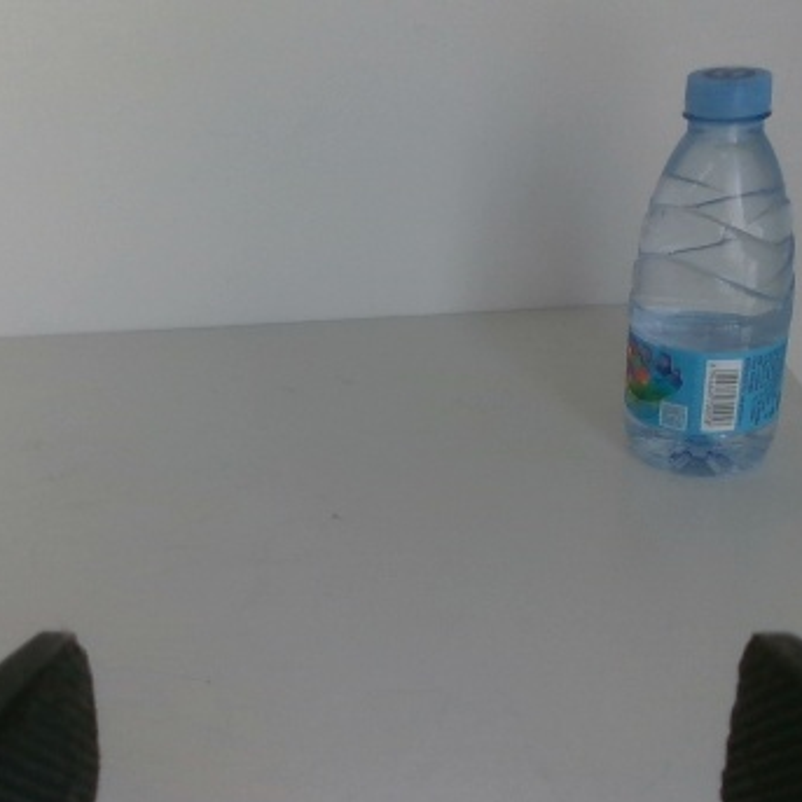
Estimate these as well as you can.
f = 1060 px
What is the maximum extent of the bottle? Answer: approx. 16.4 cm
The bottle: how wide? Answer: approx. 6.1 cm
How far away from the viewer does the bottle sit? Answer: approx. 42.1 cm
